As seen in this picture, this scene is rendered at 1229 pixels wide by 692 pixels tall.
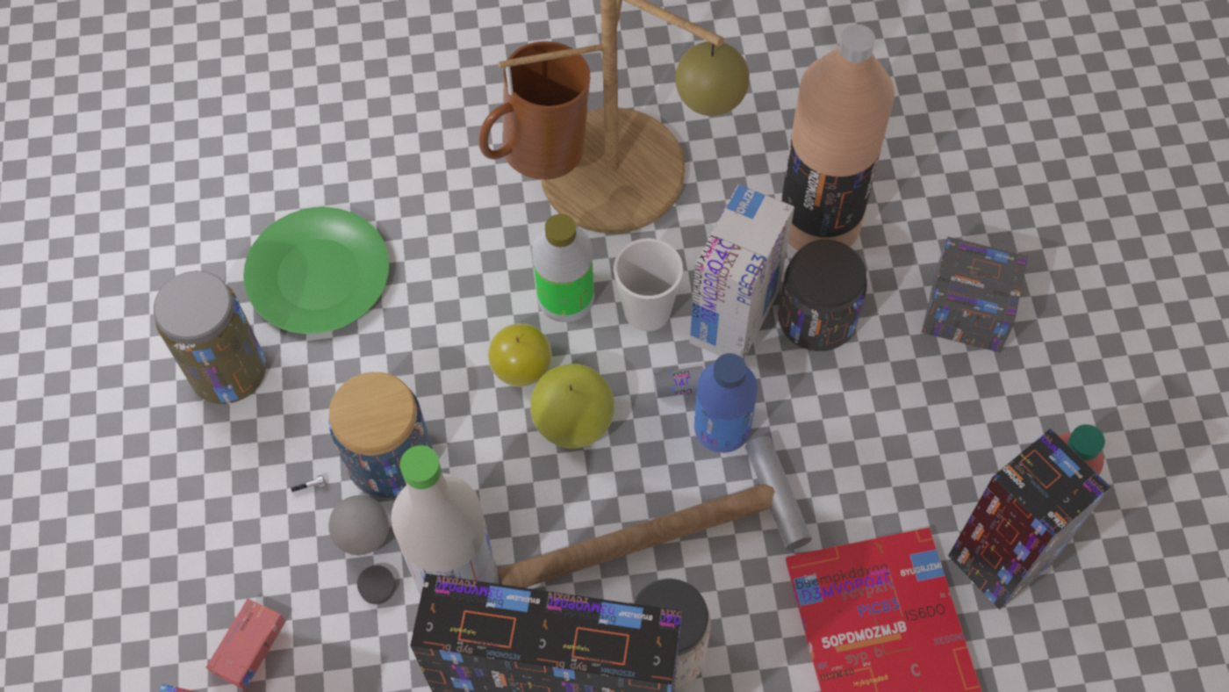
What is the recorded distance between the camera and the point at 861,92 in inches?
54.50

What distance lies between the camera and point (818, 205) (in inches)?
60.05

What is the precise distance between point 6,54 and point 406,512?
0.852 metres

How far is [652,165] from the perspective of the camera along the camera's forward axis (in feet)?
5.413

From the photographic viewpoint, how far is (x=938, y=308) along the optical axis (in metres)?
1.519

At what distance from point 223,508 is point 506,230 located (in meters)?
0.410

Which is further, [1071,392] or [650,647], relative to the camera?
[1071,392]

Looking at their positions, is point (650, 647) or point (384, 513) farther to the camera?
point (384, 513)

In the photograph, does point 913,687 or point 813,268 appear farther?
point 813,268

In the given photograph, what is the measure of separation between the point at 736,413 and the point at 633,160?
0.356 meters

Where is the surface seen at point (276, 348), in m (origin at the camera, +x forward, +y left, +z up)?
(1.572, 0.346, -0.002)

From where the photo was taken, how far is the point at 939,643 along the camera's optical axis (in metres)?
1.416

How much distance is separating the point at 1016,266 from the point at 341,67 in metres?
0.773

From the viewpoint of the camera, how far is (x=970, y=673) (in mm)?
1403

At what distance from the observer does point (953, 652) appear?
1412 mm

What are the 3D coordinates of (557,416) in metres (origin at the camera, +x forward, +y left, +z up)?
(1.461, 0.055, -0.067)

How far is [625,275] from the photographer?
154.8 cm

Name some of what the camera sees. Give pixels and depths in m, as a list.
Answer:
- hammer [679,524]: 1.456 m
